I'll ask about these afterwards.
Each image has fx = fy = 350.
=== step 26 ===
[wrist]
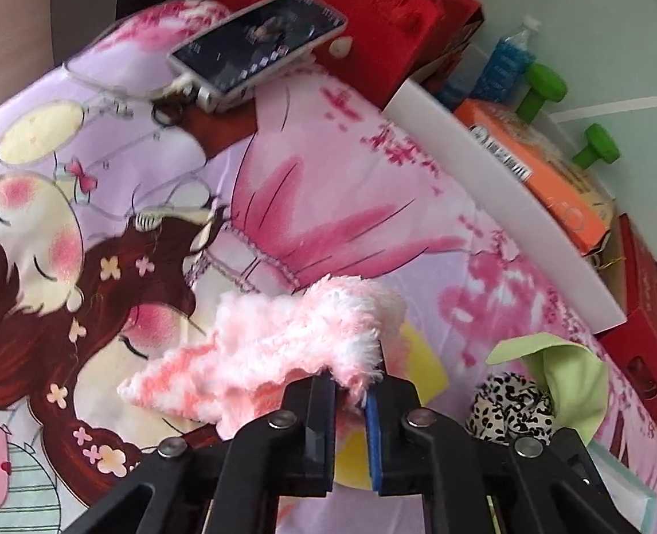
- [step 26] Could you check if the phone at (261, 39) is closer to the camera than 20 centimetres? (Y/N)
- N
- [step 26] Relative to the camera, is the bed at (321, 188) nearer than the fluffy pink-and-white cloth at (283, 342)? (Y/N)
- N
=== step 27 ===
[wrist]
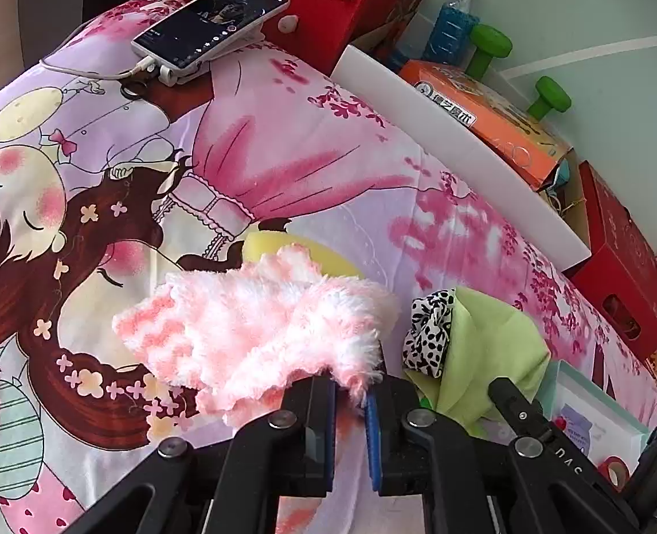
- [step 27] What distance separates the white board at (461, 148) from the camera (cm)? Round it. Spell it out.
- Thirty-seven centimetres
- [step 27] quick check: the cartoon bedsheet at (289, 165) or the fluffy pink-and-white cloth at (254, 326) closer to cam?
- The fluffy pink-and-white cloth
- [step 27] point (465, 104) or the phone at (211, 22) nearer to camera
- The phone at (211, 22)
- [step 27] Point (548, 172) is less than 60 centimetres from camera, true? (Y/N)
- Y
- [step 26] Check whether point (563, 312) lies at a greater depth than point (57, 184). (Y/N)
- Y
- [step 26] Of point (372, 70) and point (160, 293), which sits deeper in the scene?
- Point (372, 70)
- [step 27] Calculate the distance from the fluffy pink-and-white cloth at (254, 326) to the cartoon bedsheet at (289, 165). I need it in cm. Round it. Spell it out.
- Eighteen centimetres
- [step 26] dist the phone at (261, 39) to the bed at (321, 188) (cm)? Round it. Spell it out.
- Fifteen centimetres
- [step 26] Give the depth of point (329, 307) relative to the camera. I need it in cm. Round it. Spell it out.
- Eleven centimetres
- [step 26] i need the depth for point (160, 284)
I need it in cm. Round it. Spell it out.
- Eighteen centimetres
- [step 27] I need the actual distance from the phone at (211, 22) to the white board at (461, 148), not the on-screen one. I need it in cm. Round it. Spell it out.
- Thirty centimetres
